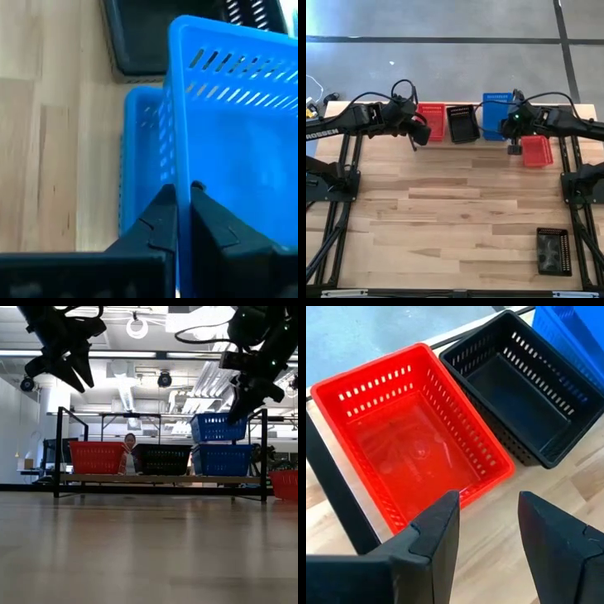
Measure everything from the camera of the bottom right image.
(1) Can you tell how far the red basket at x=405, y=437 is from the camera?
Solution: Approx. 11.5 inches
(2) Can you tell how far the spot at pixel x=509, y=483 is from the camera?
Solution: Approx. 11.7 inches
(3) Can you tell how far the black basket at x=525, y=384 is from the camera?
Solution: Approx. 13.5 inches
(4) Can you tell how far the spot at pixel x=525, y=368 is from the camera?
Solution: Approx. 13.2 inches
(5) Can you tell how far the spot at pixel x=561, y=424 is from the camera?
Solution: Approx. 13.0 inches
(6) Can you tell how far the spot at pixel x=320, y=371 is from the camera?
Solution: Approx. 49.7 inches
